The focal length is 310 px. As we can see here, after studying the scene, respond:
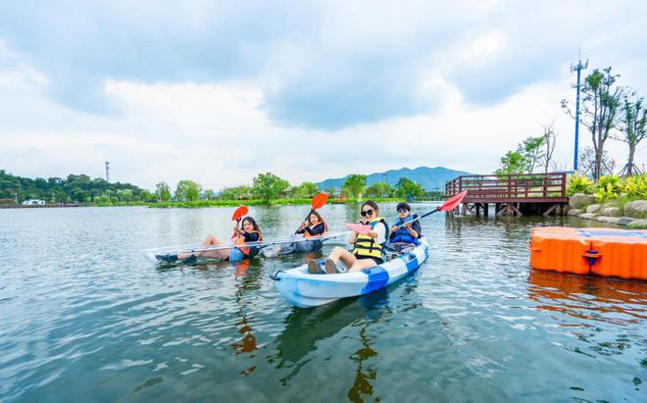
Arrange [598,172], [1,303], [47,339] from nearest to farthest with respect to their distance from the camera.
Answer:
[47,339] → [1,303] → [598,172]

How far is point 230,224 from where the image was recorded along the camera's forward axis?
22.9 m

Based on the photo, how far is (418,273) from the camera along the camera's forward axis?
751 centimetres

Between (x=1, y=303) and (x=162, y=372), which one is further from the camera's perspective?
(x=1, y=303)

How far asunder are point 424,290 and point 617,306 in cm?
301

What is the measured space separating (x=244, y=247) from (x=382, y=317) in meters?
5.34

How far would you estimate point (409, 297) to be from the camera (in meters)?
5.84

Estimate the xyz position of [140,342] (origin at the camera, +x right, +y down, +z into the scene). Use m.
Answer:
(-2.57, 1.98, 4.30)

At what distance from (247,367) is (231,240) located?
6616 millimetres

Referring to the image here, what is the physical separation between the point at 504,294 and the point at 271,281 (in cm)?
482

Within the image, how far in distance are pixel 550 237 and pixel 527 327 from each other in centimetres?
358

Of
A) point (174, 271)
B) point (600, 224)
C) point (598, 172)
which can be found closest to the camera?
point (174, 271)

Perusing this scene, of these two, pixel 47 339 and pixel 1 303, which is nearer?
pixel 47 339

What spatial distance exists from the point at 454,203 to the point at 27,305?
33.6ft

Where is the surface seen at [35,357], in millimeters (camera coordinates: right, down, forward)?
(-3751, 2032, 3992)

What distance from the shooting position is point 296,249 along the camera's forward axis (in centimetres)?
1030

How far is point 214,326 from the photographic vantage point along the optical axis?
477cm

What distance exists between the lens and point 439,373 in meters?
3.44

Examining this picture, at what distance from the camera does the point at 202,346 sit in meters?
4.12

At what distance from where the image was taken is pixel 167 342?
4277 mm

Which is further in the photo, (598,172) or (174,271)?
(598,172)

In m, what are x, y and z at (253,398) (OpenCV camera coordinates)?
(-0.70, 1.97, 3.06)

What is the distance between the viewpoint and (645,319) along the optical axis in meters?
4.55
